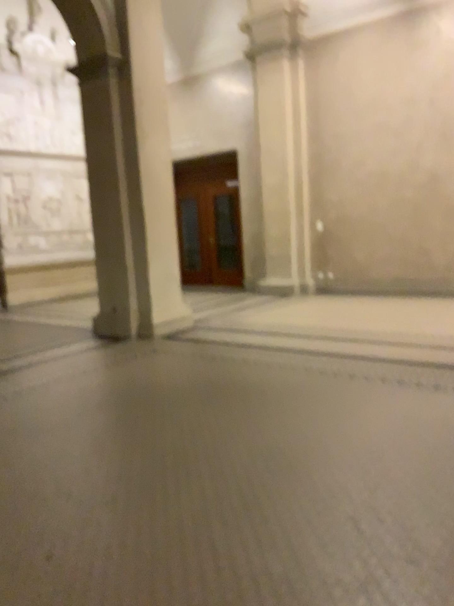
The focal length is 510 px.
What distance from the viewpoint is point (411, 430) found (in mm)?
2814

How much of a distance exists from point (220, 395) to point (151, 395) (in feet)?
1.66

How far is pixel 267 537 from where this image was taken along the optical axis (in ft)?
6.32

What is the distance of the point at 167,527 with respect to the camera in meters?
2.03

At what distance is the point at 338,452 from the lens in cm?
261

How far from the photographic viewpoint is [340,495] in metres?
2.20

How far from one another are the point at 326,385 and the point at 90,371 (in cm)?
207

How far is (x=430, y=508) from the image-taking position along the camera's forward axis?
2066 mm

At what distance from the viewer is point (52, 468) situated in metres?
2.63

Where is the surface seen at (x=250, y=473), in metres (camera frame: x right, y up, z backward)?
(0.12, -0.84, -2.44)

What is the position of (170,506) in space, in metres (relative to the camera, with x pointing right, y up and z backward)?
(-0.24, -0.89, -2.18)

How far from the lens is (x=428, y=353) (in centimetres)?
429

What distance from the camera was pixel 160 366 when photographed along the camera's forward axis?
14.7 feet

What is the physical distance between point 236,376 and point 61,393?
1.35m

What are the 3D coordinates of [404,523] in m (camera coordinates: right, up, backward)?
(0.69, -0.87, -1.97)

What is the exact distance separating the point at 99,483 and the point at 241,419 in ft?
3.28

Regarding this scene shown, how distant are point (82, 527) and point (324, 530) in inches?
37.7
